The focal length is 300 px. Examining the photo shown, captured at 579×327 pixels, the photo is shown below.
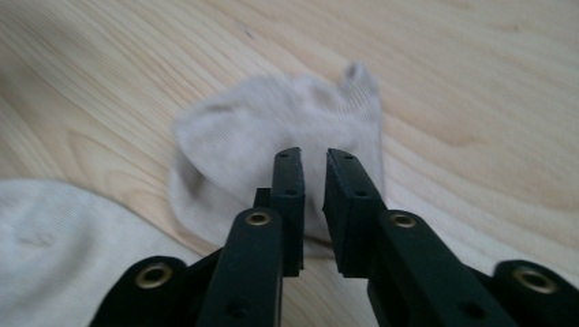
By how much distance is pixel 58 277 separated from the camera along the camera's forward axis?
0.109m

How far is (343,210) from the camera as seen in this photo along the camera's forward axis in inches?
2.96

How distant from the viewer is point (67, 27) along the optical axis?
177mm

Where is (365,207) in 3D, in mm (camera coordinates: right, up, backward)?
(19, -11, -72)

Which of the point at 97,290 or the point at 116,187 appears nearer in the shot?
the point at 97,290

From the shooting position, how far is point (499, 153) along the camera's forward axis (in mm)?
141

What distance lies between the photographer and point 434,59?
170mm

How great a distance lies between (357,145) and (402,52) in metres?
0.073

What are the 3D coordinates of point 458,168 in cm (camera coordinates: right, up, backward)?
(7.8, -0.2, -13.7)

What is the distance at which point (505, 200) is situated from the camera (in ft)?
0.426

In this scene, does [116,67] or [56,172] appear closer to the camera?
[56,172]

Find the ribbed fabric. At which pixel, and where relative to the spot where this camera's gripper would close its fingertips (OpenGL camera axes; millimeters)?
[273, 136], offset (-15, 18, -17)

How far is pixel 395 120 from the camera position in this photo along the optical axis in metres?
0.149

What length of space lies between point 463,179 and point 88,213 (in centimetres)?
16.4

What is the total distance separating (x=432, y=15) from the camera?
18.9cm

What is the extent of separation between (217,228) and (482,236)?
109mm

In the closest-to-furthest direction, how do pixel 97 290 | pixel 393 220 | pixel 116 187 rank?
pixel 393 220
pixel 97 290
pixel 116 187

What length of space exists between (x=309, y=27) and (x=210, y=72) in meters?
0.067
